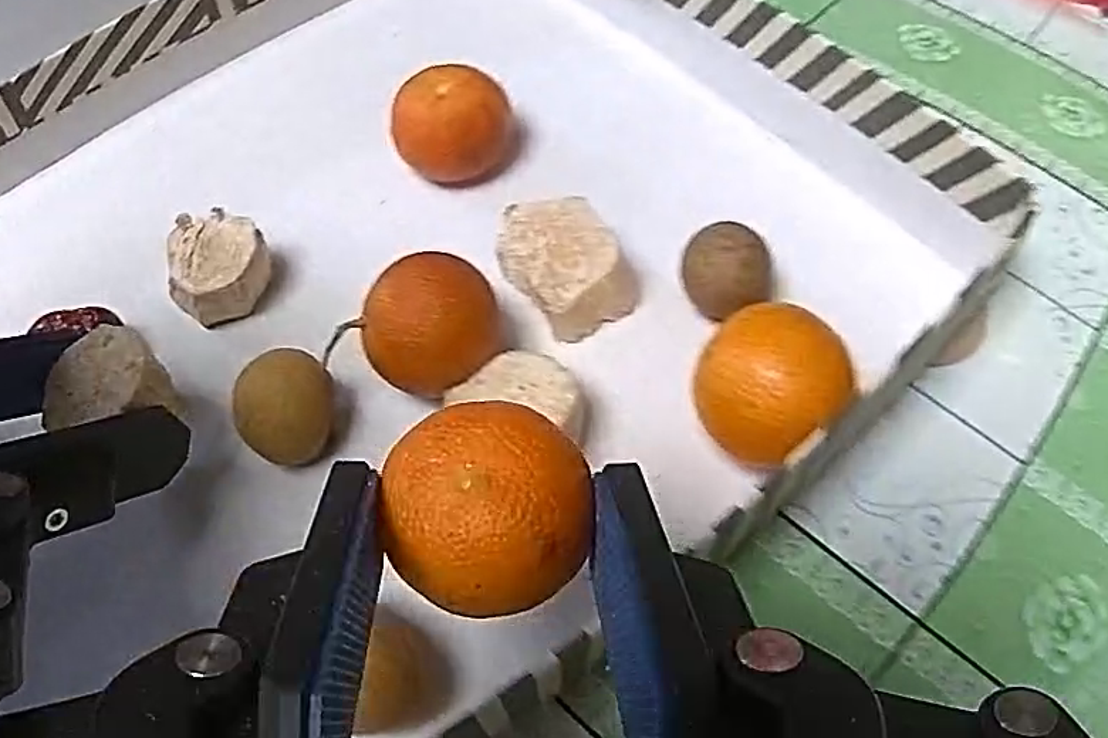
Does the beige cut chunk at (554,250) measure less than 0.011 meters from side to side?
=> no
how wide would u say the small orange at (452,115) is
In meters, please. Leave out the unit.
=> 0.031
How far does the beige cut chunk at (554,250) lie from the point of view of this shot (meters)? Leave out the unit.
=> 0.197
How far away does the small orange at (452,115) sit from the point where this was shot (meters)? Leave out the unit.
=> 0.219
